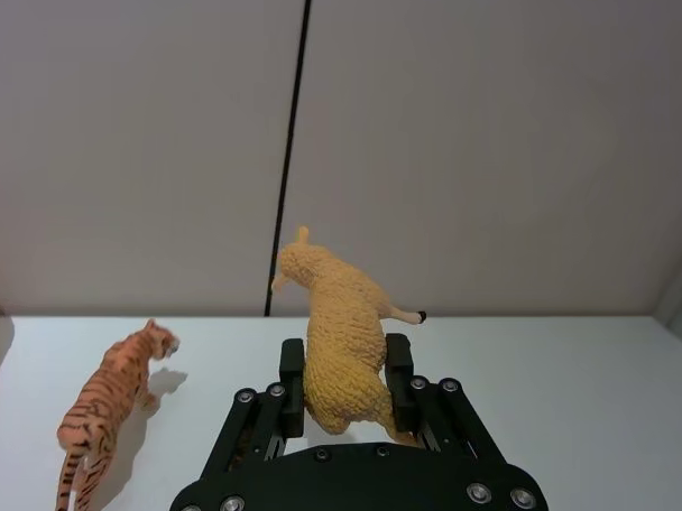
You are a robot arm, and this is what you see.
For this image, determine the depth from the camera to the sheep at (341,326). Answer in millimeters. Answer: 166 millimeters
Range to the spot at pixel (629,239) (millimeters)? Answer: 437 millimeters
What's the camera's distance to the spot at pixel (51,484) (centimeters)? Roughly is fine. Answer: 22 centimeters
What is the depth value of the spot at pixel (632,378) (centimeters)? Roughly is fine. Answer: 41 centimeters
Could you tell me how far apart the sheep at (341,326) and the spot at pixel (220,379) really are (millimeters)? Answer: 174 millimeters
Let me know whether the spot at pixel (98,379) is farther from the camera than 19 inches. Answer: no
